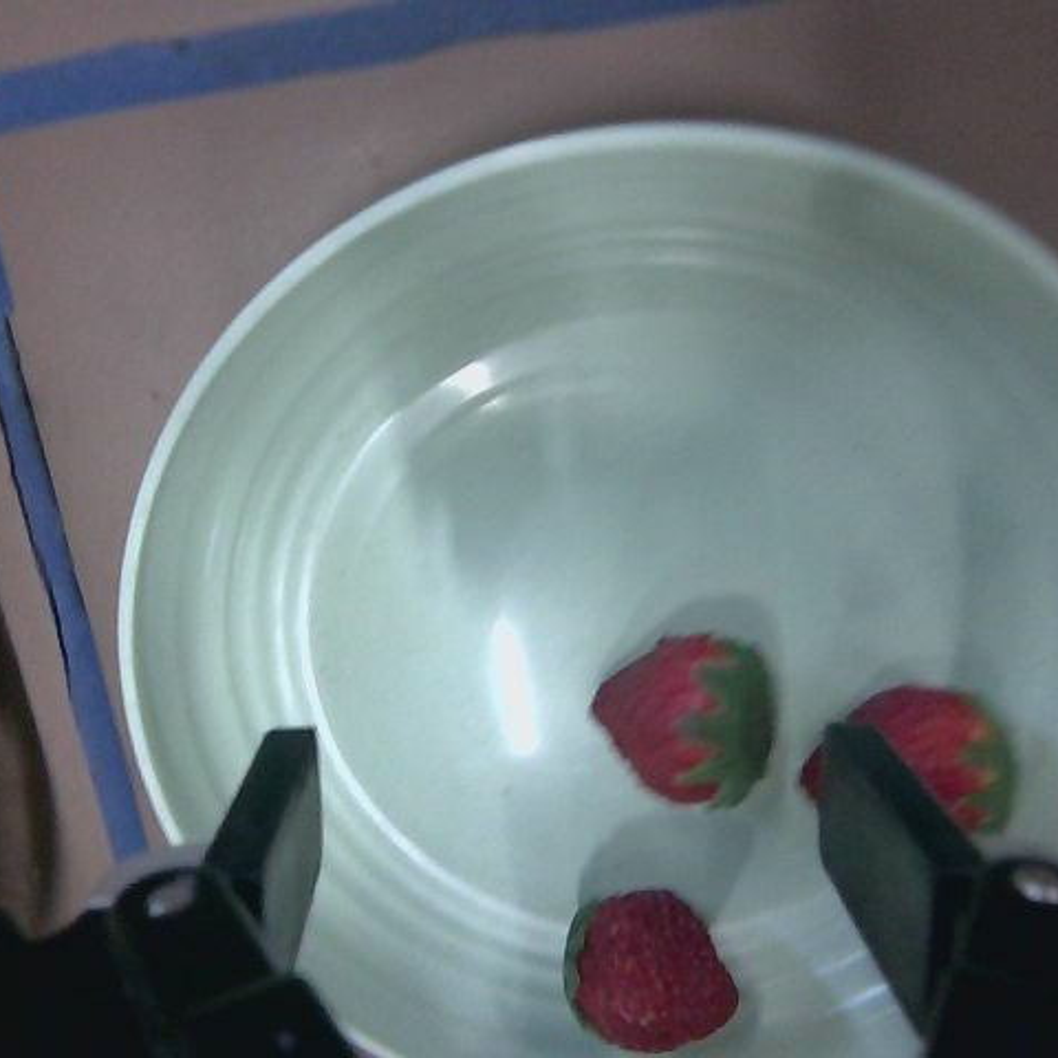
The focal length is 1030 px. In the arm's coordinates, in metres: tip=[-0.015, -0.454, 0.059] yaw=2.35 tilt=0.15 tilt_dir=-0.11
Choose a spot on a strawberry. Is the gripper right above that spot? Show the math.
Strawberry: pixel (686, 710)
Spot straight below the gripper: (587, 639)
Error right in the picture ≈ 0.019 m
Error up in the picture ≈ -0.002 m
Picture right, in the arm's axes = (cos(yaw), sin(yaw)) = (cos(2.35), sin(2.35)) = (-0.703, 0.711)
Picture up, in the arm's axes = (-sin(yaw), cos(yaw)) = (-0.711, -0.703)
Move = error right × picture right + error up × picture up = 0.019 × (-0.703, 0.711) + (-0.002) × (-0.711, -0.703) = (-0.012, 0.015) m
New position = tip + move = (-0.015, -0.454) + (-0.012, 0.015) = (-0.027, -0.439) m
Length of the move = √((-0.012)² + 0.015²) = 0.019 m
Lined up (within 0.02 m)? 0.019 < 0.02, so yes
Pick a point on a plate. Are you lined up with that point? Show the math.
Plate: pixel (622, 386)
Spot straight below the gripper: (587, 639)
Error right in the picture ≈ 0.007 m
Error up in the picture ≈ 0.052 m
Picture right, in the arm's axes = (cos(yaw), sin(yaw)) = (cos(2.35), sin(2.35)) = (-0.703, 0.711)
Picture up, in the arm's axes = (-sin(yaw), cos(yaw)) = (-0.711, -0.703)
Move = error right × picture right + error up × picture up = 0.007 × (-0.703, 0.711) + 0.052 × (-0.711, -0.703) = (-0.042, -0.032) m
New position = tip + move = (-0.015, -0.454) + (-0.042, -0.032) = (-0.057, -0.486) m
Length of the move = √((-0.042)² + (-0.032)²) = 0.053 m
Lined up (within 0.02 m)? 0.053 ≥ 0.02, so no
